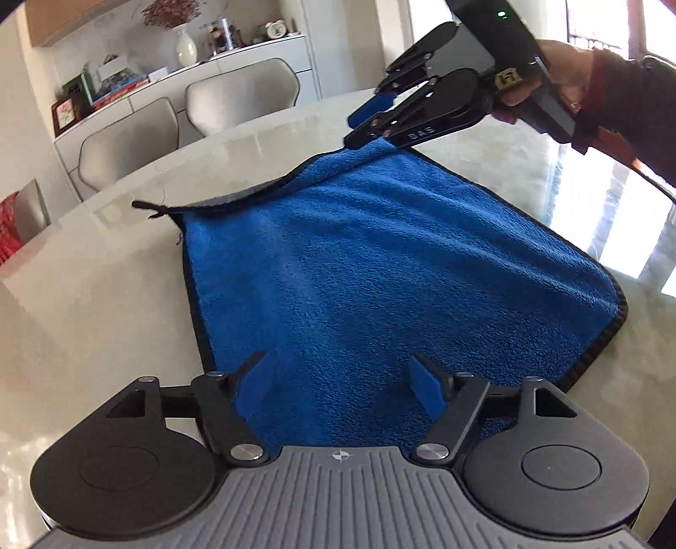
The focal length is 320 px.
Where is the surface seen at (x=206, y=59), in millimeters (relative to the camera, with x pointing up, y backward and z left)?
(1031, -1069, 598)

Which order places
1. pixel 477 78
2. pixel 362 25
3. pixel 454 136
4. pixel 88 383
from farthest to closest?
1. pixel 362 25
2. pixel 454 136
3. pixel 88 383
4. pixel 477 78

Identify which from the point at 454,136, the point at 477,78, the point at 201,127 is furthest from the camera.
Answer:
the point at 201,127

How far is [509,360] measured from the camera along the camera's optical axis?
6.22 inches

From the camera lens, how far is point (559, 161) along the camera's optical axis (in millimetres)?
331

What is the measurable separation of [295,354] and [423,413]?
83 mm

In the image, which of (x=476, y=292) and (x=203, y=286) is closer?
(x=476, y=292)

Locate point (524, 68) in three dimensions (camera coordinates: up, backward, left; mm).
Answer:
(144, -144, -123)

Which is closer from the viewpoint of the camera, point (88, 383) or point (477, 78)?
point (477, 78)

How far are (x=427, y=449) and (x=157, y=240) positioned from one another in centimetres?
37.6

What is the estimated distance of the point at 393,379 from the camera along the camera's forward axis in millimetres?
167

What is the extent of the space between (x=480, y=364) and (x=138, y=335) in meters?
0.261

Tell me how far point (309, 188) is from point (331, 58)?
132.8 centimetres

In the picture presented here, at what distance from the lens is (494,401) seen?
0.273 feet

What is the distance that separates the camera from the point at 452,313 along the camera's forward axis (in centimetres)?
19.0

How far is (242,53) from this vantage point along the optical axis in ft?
3.467

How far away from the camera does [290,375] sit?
0.179 m

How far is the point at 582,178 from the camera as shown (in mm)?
296

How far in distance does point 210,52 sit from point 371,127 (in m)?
1.478

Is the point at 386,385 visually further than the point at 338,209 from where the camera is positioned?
No

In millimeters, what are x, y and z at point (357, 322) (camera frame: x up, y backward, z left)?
(-23, -201, -12)

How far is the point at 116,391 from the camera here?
0.192m

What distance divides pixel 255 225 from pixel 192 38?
4.973 feet
